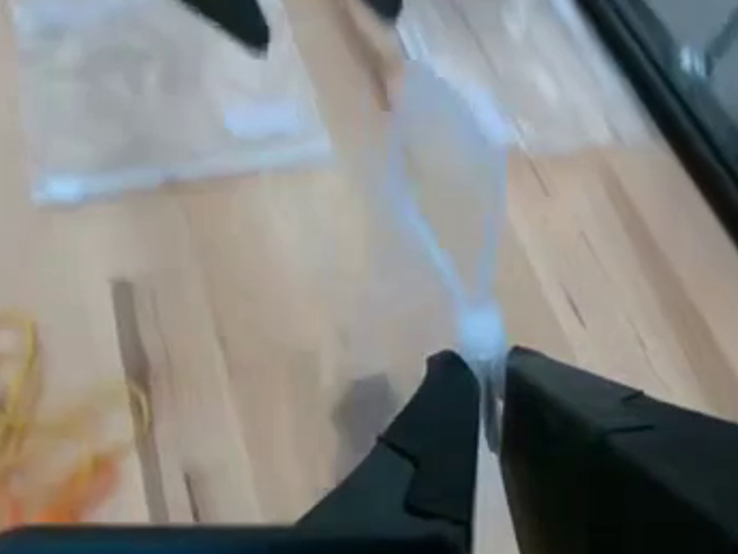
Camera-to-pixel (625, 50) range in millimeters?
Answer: around 483 mm
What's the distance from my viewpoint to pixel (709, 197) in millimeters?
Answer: around 434 mm
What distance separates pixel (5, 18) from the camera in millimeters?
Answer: around 422 mm
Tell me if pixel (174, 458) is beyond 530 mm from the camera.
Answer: no
